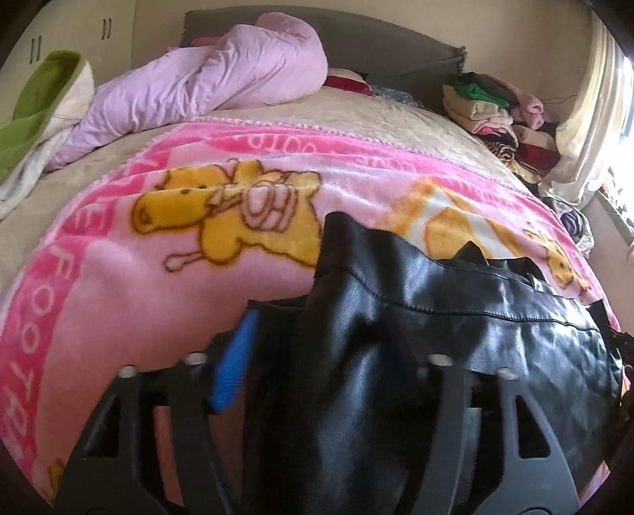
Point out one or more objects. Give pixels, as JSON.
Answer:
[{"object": "window", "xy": [618, 131]}]

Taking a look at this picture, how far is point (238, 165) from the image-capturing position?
11.32 inches

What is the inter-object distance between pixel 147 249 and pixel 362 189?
9.69 inches

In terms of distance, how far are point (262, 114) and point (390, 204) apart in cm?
45.1

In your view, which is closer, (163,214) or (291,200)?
(163,214)

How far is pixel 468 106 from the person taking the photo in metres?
1.074

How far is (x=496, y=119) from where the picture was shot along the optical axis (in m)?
0.989

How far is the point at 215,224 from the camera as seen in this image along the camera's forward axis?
8.20 inches

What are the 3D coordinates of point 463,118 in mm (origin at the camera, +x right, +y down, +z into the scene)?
(915, -834, 1155)

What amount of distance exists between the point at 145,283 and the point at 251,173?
18.5 centimetres

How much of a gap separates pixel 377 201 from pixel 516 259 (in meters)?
0.195

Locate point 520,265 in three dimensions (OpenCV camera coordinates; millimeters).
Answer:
(246, 16, 218)

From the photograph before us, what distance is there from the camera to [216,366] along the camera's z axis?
7.0 centimetres

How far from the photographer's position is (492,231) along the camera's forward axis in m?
0.285

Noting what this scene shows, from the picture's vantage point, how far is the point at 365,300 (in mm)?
108

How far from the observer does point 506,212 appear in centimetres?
37.0

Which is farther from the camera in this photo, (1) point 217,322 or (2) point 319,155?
(2) point 319,155

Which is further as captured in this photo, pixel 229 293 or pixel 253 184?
pixel 253 184
